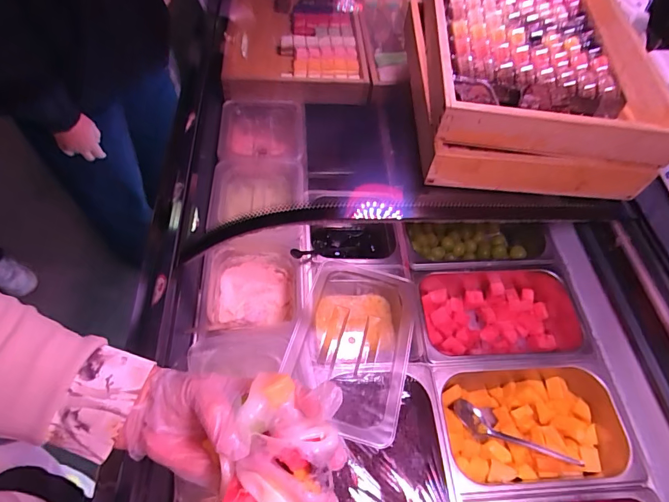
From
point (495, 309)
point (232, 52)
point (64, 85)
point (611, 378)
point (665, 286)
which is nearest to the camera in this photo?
point (665, 286)

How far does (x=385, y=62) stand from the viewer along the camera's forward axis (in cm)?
91.1

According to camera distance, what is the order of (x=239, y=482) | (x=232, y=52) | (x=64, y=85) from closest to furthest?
(x=239, y=482) → (x=64, y=85) → (x=232, y=52)

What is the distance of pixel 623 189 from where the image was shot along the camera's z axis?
56.5 centimetres

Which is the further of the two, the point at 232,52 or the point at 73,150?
the point at 232,52

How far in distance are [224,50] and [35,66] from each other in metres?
0.445

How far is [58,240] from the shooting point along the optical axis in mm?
1544

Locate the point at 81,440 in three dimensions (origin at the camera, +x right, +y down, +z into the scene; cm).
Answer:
(-20.3, 15.2, 32.8)

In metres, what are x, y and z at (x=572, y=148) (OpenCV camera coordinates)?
(0.302, -0.130, 0.518)

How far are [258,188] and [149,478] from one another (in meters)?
0.481

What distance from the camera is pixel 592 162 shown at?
53.2 centimetres

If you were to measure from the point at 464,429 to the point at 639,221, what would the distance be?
0.387 m

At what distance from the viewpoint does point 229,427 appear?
0.920ft

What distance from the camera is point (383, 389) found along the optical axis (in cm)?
55.9

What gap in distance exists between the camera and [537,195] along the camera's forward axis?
0.583 meters

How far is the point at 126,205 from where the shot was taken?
46.07 inches

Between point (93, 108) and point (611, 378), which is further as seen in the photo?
point (93, 108)

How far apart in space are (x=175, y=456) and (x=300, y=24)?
94.1 centimetres

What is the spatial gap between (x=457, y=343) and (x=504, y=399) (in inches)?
4.16

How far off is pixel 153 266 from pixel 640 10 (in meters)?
1.409

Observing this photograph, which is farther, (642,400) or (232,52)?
(232,52)

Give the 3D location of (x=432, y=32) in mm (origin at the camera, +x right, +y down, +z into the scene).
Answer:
(169, -376, 703)

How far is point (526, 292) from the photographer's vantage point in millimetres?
722
